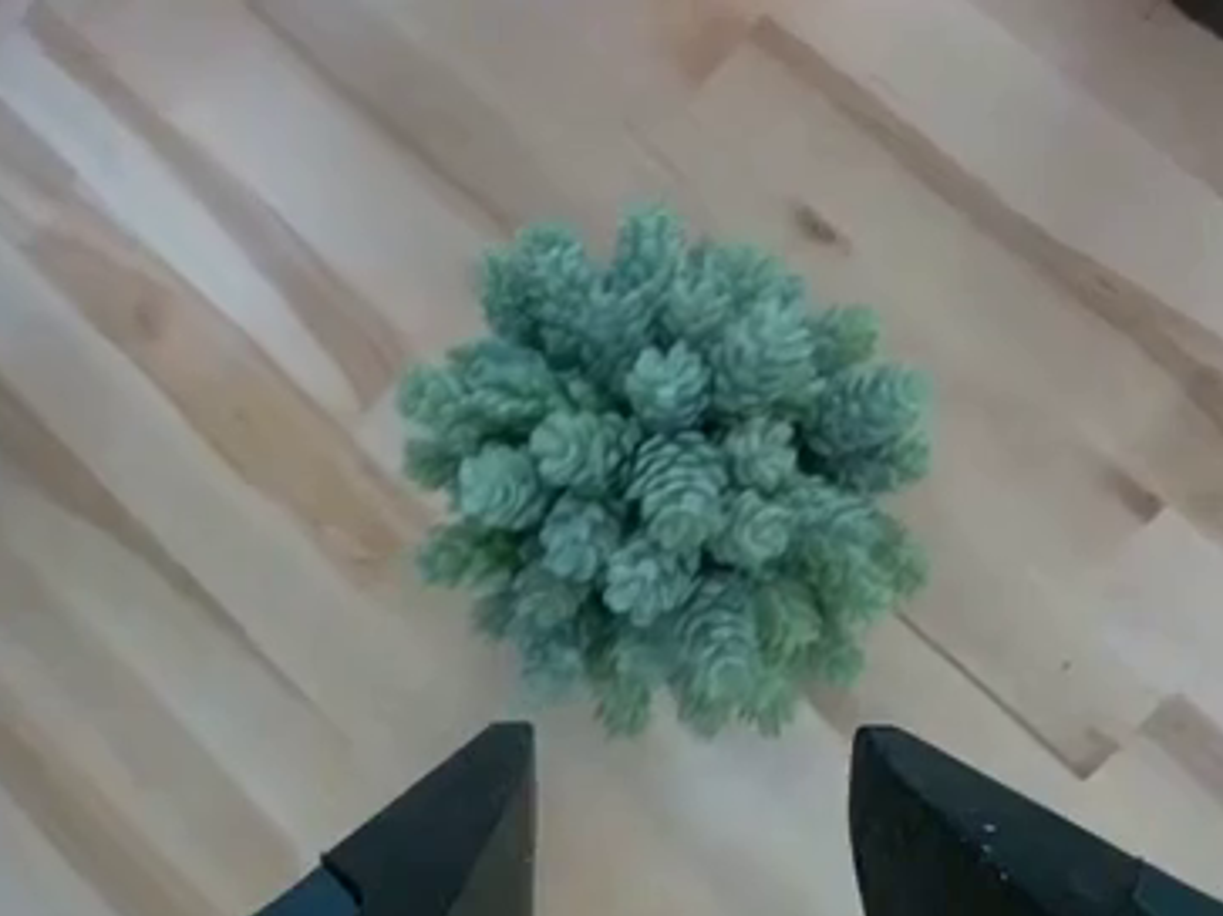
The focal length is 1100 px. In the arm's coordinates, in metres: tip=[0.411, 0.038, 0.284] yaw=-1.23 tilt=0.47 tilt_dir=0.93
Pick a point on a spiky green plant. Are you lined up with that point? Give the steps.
Spiky green plant: at (665, 439)
Going straight down, the gripper lands at: (872, 677)
Gap right in the image ≈ -0.043 m
Gap up in the image ≈ 0.063 m
Image right, in the arm's axes = (cos(yaw), sin(yaw)) = (cos(-1.23), sin(-1.23)) = (0.334, -0.942)
Image up, in the arm's axes = (-sin(yaw), cos(yaw)) = (0.942, 0.334)
Move = gap right × image right + gap up × image up = -0.043 × (0.334, -0.942) + 0.063 × (0.942, 0.334) = (0.045, 0.062) m
Target = tip + move = (0.411, 0.038) + (0.045, 0.062) = (0.456, 0.100) m
Distance to move = √(0.045² + 0.062²) = 0.077 m
Lined up (within 0.02 m)? 0.077 ≥ 0.02, so no
